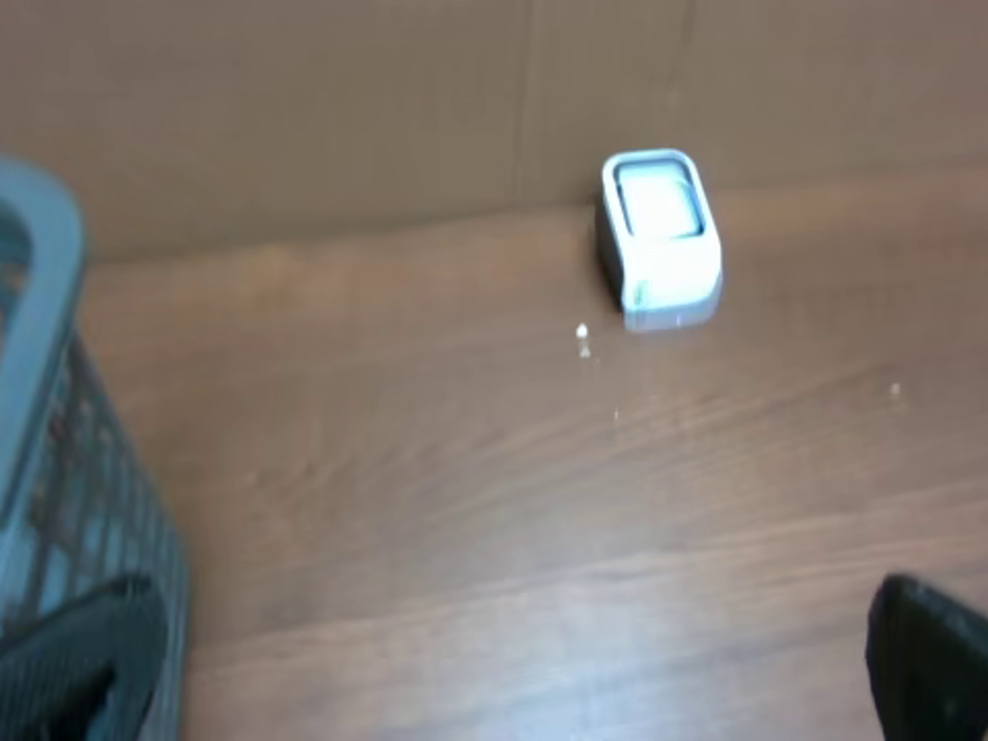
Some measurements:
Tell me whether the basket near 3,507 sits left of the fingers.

Yep

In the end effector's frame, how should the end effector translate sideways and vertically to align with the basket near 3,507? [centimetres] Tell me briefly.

Go 14.1 centimetres to the left and 4.4 centimetres down.

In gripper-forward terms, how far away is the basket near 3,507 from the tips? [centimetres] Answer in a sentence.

Depth-wise, along the approach, the basket near 3,507 lies in front of the fingers by 7.9 centimetres.

